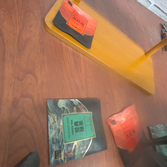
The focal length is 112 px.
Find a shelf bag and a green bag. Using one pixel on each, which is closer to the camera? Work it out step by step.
Shelf bag: at (75, 22), depth: about 22.4 cm
Green bag: at (78, 132), depth: about 16.5 cm
Compare the depths: 16.5 < 22.4
Answer: green bag
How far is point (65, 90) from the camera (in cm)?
18.4
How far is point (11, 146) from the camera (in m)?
0.128
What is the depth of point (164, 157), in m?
0.184
